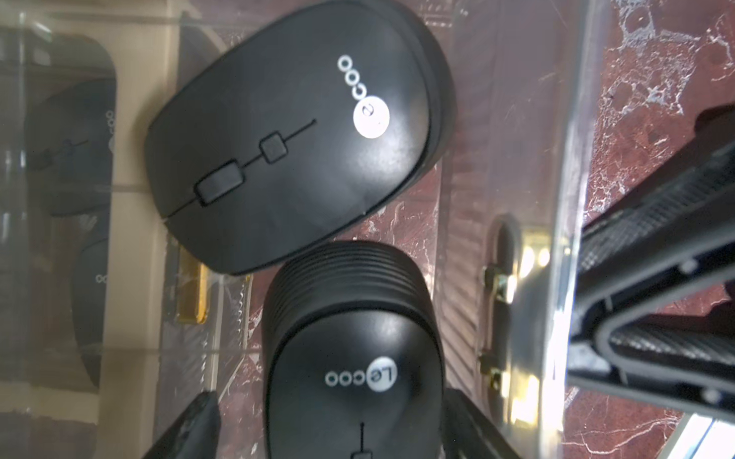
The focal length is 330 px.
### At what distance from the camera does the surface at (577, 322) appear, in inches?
About 3.1 inches.

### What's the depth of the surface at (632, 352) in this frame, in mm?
The camera is 81 millimetres from the surface at (632, 352).

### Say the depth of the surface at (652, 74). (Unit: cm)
Estimated at 29.4 centimetres.

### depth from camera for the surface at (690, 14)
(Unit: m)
Its depth is about 0.293 metres.

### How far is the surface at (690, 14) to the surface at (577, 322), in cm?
Best guess: 35.0 centimetres.

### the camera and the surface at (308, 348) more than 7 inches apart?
Nope

